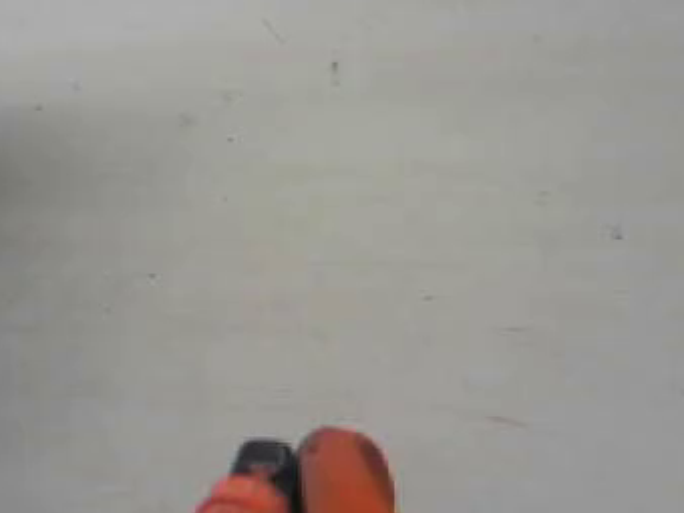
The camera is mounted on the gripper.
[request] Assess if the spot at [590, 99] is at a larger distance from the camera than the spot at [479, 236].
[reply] yes
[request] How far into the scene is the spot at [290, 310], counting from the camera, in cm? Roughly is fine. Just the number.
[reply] 38
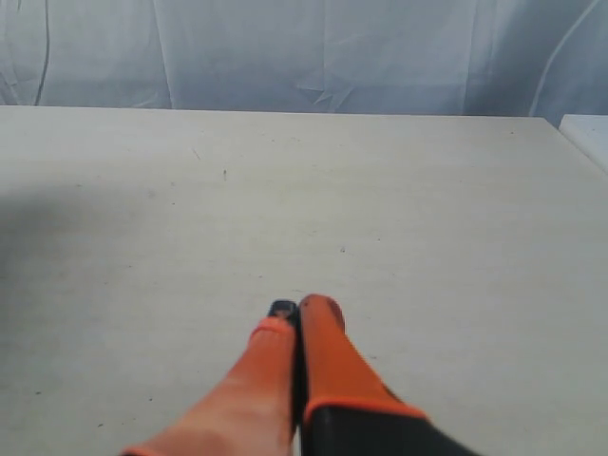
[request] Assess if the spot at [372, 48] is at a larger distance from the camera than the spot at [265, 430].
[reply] yes
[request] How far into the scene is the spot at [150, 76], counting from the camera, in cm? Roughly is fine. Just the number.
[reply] 75
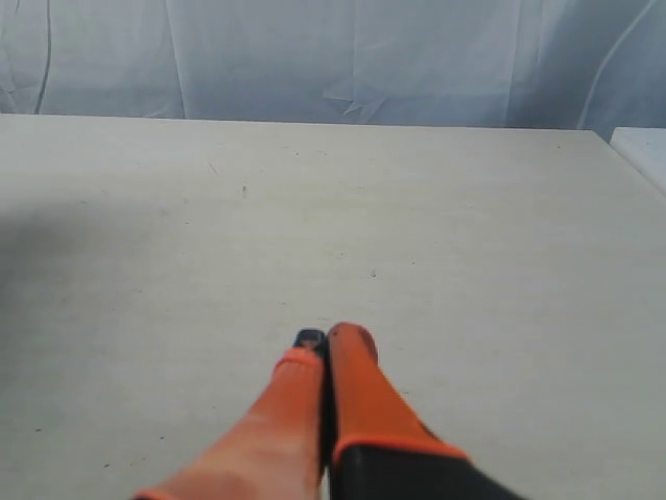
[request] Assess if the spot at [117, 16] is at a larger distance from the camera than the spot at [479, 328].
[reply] yes
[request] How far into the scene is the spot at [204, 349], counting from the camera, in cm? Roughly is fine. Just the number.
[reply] 36
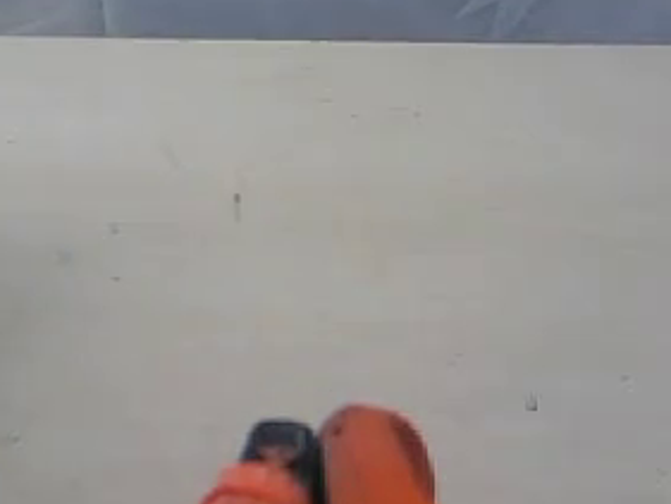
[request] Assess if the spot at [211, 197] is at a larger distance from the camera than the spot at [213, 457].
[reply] yes
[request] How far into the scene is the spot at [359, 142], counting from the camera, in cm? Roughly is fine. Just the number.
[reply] 60
